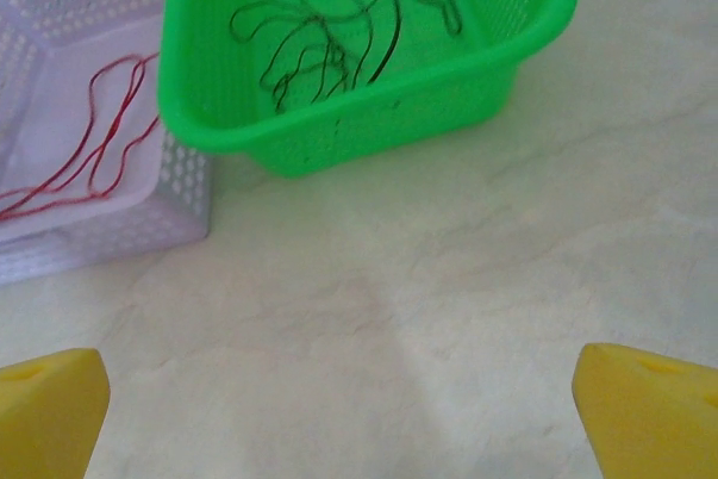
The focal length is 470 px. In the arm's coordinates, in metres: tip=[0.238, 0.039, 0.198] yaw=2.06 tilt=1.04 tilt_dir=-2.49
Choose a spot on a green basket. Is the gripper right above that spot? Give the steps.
Green basket: at (447, 80)
Going straight down, the gripper lands at: (431, 441)
Offset right in the picture ≈ 0.036 m
Offset up in the picture ≈ 0.165 m
Picture right, in the arm's axes = (cos(yaw), sin(yaw)) = (cos(2.06), sin(2.06)) = (-0.470, 0.883)
Picture up, in the arm's axes = (-sin(yaw), cos(yaw)) = (-0.883, -0.470)
Move = offset right · picture right + offset up · picture up = 0.036 · (-0.470, 0.883) + 0.165 · (-0.883, -0.470) = (-0.163, -0.046) m
New position = tip + move = (0.238, 0.039) + (-0.163, -0.046) = (0.075, -0.007) m
Distance to move = √((-0.163)² + (-0.046)²) = 0.169 m
Lined up (within 0.02 m)? 0.169 ≥ 0.02, so no
